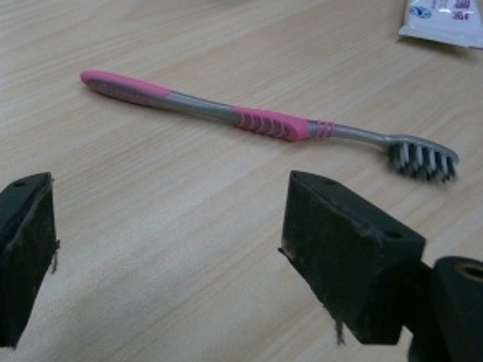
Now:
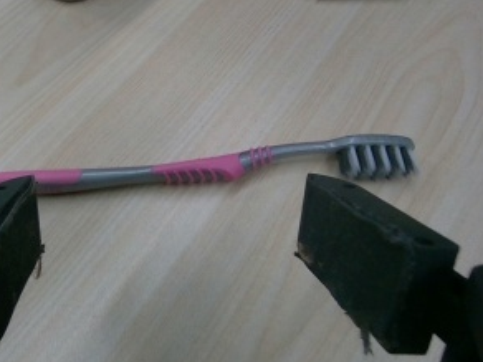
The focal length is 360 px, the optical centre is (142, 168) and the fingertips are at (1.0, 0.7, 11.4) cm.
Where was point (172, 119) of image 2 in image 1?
[254, 84]
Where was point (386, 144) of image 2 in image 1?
[435, 150]
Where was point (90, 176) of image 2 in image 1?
[176, 97]
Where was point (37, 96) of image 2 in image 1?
[138, 34]
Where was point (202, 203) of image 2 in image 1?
[261, 152]
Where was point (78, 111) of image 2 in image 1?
[172, 55]
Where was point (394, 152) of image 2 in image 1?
[441, 159]
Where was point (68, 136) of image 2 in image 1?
[160, 69]
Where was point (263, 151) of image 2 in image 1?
[329, 125]
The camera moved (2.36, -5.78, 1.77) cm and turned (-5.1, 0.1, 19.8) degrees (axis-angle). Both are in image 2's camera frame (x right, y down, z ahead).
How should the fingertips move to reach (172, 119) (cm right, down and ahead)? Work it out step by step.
Same point in image 1: (254, 84)
Lens distortion: small
With the camera's turn undone = (254, 84) rotated by (5.1, -0.1, -19.8) degrees = (215, 16)
Parallax in y = 16 - 119 = -103 px
Pixels from centre = 16 - 168 = -152 px
Depth = (focal length · move down - pixels from centre · move ahead) / parallax = (360 · (-5.78) - (-152) · 1.77) / (-103) = (-2080.8 - (-269.04)) / (-103) = -1811.76 / (-103) = 17.6 cm
Right of the camera = (x - centre x) · depth / focal length = (172 - 142) · 17.6 / 360 = 1.5 cm
Down from the camera = (y - centre y) · depth / focal length = (119 - 168) · 17.6 / 360 = -2.4 cm
Offset = (right, down, depth) - fingertips = (1.5, -2.4, 17.6) - (1.0, 0.7, 11.4) = (0.5, -3.1, 6.2) cm
Is that point where the fingertips would close? no
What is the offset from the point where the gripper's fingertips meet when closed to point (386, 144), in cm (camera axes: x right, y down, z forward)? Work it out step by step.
Same point in image 1: (435, 150)
Lens distortion: small
With the camera's turn undone = (435, 150) rotated by (5.1, -0.1, -19.8) degrees = (411, 18)
Parallax in y = 18 - 144 = -126 px
Pixels from centre = 18 - 168 = -150 px
Depth = (focal length · move down - pixels from centre · move ahead) / parallax = (360 · (-5.78) - (-150) · 1.77) / (-126) = (-2080.8 - (-265.5)) / (-126) = -1815.3 / (-126) = 14.4 cm
Right of the camera = (x - centre x) · depth / focal length = (386 - 142) · 14.4 / 360 = 9.8 cm
Down from the camera = (y - centre y) · depth / focal length = (144 - 168) · 14.4 / 360 = -1.0 cm
Offset = (right, down, depth) - fingertips = (9.8, -1.0, 14.4) - (1.0, 0.7, 11.4) = (8.8, -1.7, 3.0) cm
Is that point where the fingertips would close? no
